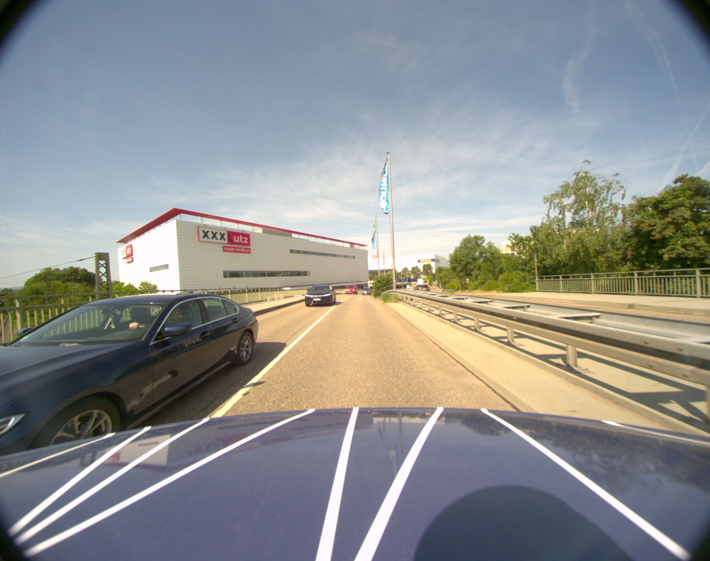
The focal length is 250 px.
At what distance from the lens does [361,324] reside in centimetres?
971

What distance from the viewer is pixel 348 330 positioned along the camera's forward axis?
865cm

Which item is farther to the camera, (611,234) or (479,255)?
(479,255)

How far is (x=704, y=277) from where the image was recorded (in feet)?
34.6

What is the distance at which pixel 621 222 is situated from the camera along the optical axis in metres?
14.0

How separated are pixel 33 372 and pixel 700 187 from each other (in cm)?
1998

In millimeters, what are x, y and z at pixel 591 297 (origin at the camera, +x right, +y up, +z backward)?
(13274, -775, -14081)

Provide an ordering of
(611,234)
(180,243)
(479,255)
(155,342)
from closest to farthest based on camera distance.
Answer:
(155,342)
(611,234)
(479,255)
(180,243)

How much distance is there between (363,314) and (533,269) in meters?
18.5

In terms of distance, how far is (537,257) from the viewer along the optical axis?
22901 mm

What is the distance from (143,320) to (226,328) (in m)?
1.16

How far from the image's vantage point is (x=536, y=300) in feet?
49.5

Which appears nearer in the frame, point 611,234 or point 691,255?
point 691,255

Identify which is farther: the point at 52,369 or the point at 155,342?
the point at 155,342

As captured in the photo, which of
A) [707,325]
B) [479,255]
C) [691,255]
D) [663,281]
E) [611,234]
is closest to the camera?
[707,325]

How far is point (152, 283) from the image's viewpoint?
6924cm

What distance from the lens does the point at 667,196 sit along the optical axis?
11591 mm

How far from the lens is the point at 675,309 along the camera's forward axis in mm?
8586

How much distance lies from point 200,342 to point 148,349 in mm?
691

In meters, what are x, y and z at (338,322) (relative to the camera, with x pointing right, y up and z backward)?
(-0.77, -1.65, -10.55)

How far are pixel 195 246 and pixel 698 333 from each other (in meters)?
90.4

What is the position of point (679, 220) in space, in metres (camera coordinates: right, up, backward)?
(14.30, 2.78, -11.02)

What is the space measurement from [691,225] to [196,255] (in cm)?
9042
